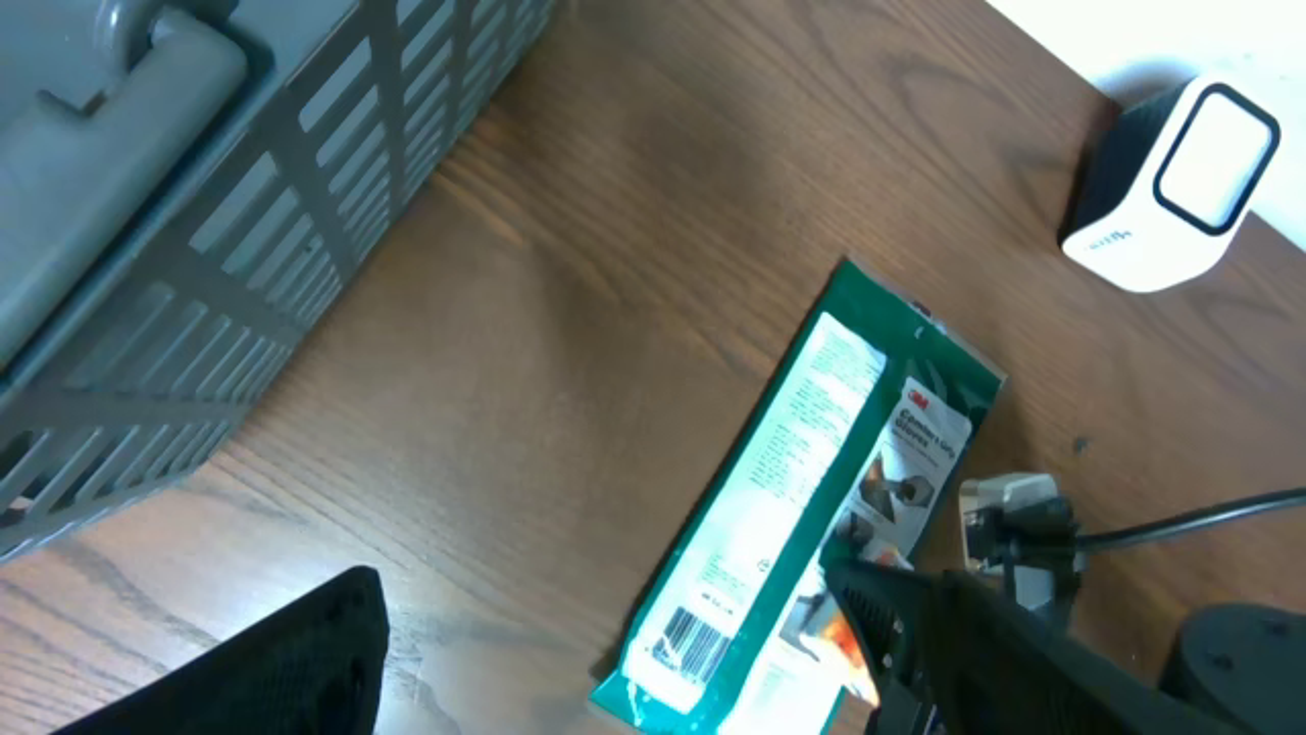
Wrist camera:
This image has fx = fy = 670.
- Looking at this photo, what's the depth of the barcode?
- Estimated at 0.360 m.
- How distant is the package at (741,664) from the barcode at (690,646)?
- ~0.032 m
- 0.02 m of clearance, enough for the barcode?
- No.
